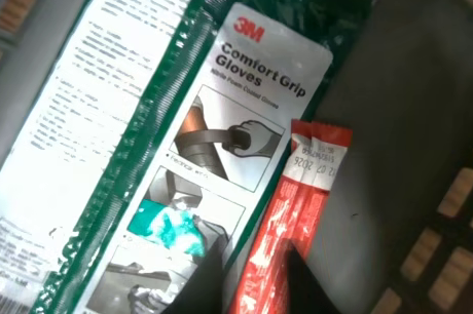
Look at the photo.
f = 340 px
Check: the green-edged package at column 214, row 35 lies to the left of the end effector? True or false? true
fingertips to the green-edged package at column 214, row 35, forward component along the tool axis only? Something like 11cm.
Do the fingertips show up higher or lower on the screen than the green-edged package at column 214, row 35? The fingertips are lower in the picture.
